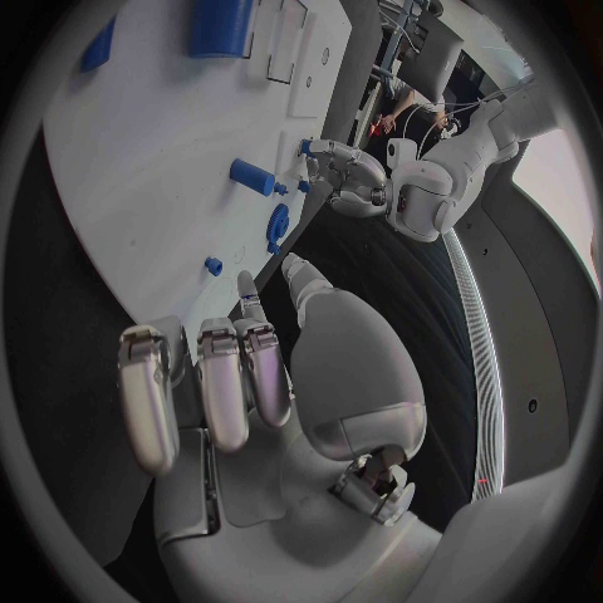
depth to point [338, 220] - 1207 mm
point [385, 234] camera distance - 1358 mm
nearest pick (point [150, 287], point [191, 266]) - point [150, 287]
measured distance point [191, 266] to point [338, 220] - 1245 mm
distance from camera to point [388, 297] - 963 mm
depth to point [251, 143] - 131 mm
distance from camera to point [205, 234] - 131 mm
